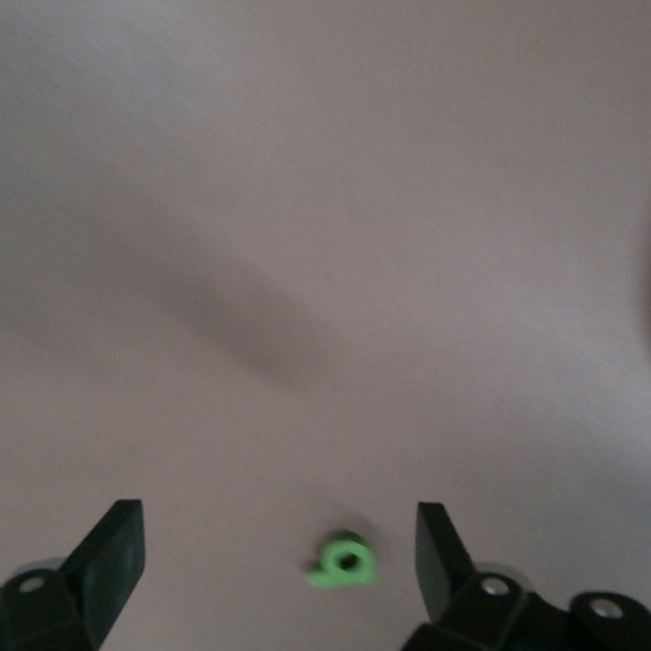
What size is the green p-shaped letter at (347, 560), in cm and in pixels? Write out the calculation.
Real size ≈ 2.7 cm
Endpoints: (319, 560), (373, 560)
Size in the image = 373 − 319 = 54 px
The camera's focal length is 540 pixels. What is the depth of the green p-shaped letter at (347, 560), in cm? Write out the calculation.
Distance = focal length × real size / size in the image = 540 × 2.7 / 54 = 27.0 cm
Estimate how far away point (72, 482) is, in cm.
26.5
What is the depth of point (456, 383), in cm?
24.9
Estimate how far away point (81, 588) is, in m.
0.116
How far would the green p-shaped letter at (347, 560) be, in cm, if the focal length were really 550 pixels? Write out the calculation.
Distance = focal length × real size / size in the image = 550 × 2.7 / 54 = 27.5 cm
